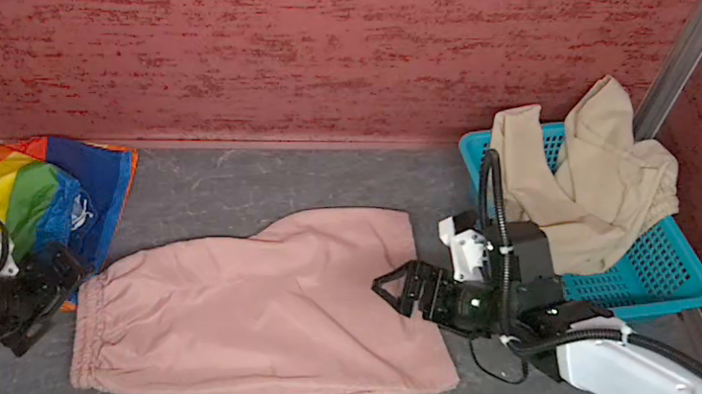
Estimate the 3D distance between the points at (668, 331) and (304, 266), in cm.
54.2
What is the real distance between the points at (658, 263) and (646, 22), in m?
0.38
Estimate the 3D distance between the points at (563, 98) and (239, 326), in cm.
68.8
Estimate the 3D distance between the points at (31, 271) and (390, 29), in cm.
65.6
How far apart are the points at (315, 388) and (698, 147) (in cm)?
74.3
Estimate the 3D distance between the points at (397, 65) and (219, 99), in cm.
30.9
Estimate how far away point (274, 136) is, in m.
1.28
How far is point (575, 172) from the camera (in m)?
1.13
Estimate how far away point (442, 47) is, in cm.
112.4
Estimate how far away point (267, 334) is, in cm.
99.0
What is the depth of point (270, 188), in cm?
119.6
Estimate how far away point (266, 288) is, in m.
1.03
